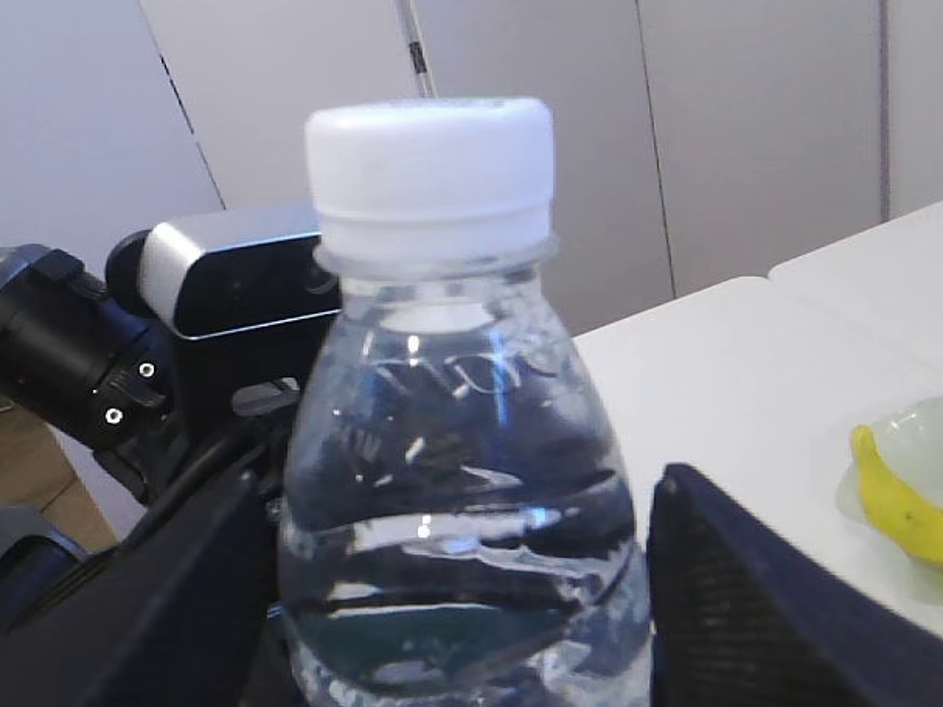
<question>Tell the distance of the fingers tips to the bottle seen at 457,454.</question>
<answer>1.9 centimeters</answer>
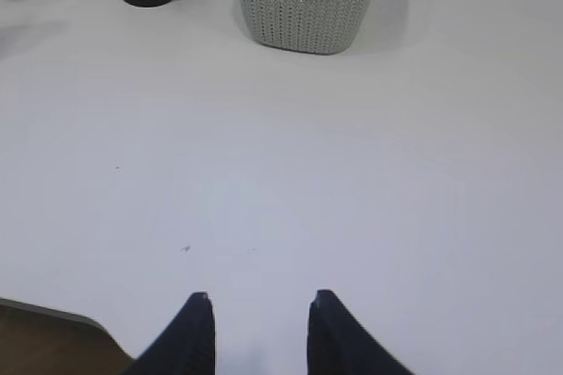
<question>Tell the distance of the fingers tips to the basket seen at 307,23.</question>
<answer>44.2 centimeters</answer>
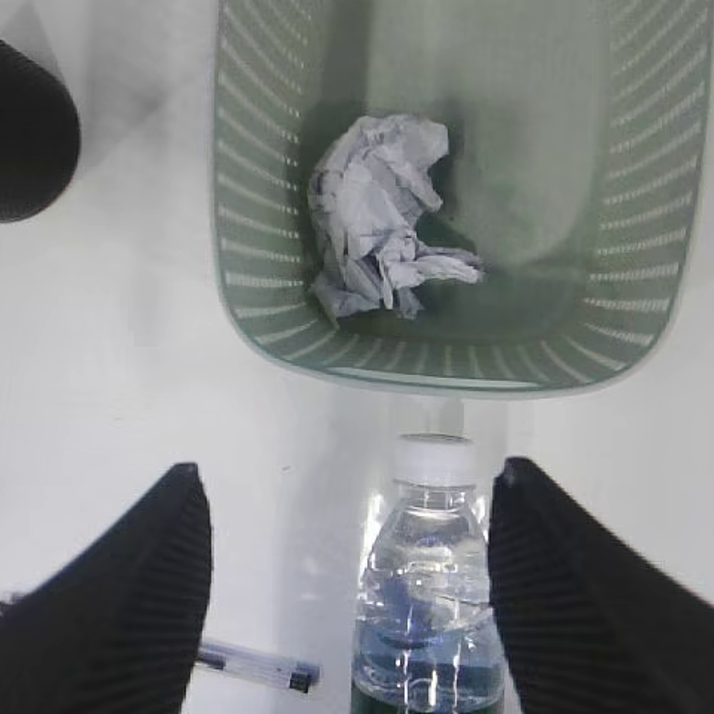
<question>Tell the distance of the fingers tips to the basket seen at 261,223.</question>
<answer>17.4 centimeters</answer>
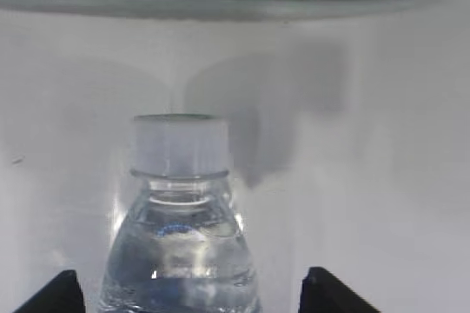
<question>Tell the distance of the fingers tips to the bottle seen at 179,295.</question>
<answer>1.6 centimeters</answer>
